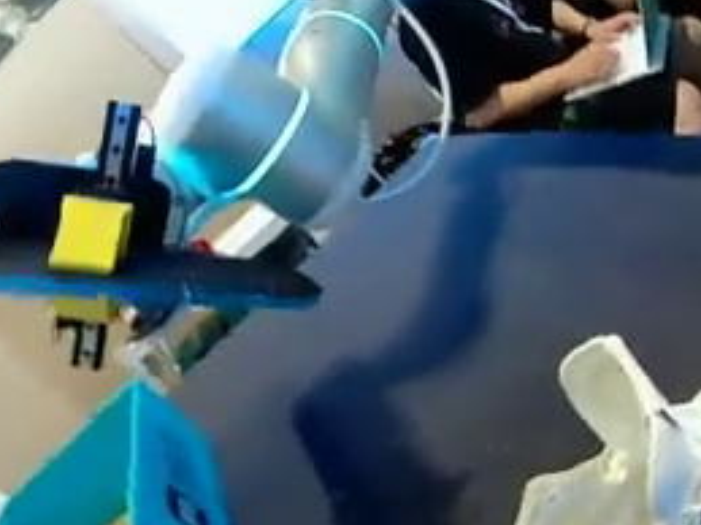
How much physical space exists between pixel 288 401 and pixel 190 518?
233mm

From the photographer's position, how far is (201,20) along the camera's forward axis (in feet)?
6.16

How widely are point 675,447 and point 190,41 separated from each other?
2082 millimetres

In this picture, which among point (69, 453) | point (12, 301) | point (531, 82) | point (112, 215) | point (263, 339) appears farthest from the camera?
point (12, 301)

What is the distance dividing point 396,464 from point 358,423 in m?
0.09

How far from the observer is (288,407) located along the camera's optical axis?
2.224 ft

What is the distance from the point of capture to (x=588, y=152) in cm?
66.1

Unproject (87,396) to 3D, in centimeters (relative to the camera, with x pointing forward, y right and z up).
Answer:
(254.9, -128.3, -64.9)

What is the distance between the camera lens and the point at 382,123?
2.17 m

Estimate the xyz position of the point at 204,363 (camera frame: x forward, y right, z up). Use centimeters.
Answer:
(100.0, -26.3, -18.3)

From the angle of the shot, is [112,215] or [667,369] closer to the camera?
[112,215]

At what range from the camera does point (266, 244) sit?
1.85 metres

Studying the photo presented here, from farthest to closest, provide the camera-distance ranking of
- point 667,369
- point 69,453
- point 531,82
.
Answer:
point 531,82 > point 69,453 > point 667,369

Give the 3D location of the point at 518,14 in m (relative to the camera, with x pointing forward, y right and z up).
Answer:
(1.380, 0.469, 0.656)

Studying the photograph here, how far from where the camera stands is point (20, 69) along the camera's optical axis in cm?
202.3

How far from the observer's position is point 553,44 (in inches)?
52.43

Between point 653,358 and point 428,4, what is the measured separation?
1142mm

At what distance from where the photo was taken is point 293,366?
0.76m

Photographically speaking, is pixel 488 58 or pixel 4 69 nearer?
pixel 488 58

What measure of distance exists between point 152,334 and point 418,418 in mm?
1440

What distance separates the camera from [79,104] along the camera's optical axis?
2123mm

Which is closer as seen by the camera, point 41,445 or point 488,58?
point 488,58

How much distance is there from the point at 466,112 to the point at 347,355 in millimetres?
898
